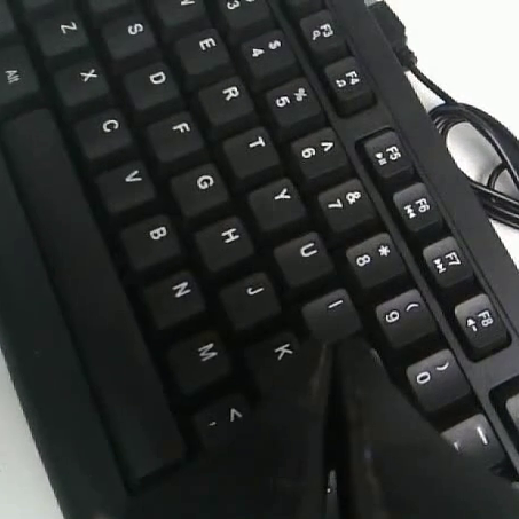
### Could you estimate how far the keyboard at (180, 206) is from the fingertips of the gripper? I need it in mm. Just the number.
79

